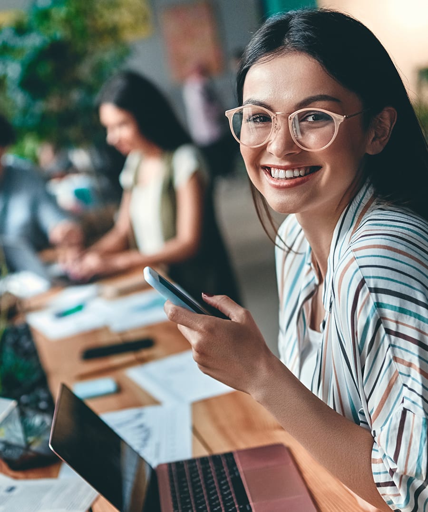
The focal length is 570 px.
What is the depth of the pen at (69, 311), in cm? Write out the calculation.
Edge pixels: (55, 316), (84, 305)
Actual size across the line of sight ≈ 12.0 cm
Size in the image = √((84 - 55)² + (316 - 305)²) = 31 px
Distance = focal length · actual size / size in the image = 570 · 12.0 / 31 = 220.6 cm
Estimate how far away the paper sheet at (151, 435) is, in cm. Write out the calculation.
Edge pixels: (100, 416), (191, 416)
Actual size across the line of sight ≈ 20.5 cm
Size in the image = 191 - 100 = 91 px
Distance = focal length · actual size / size in the image = 570 · 20.5 / 91 = 128.4 cm
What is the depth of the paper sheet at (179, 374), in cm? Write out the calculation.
Edge pixels: (126, 371), (233, 390)
Actual size across the line of sight ≈ 28.8 cm
Size in the image = √((233 - 126)² + (390 - 371)²) = 109 px
Distance = focal length · actual size / size in the image = 570 · 28.8 / 109 = 150.6 cm
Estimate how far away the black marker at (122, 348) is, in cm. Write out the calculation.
Edge pixels: (81, 354), (155, 342)
Actual size across the line of sight ≈ 23.1 cm
Size in the image = √((155 - 81)² + (354 - 342)²) = 75 px
Distance = focal length · actual size / size in the image = 570 · 23.1 / 75 = 175.6 cm
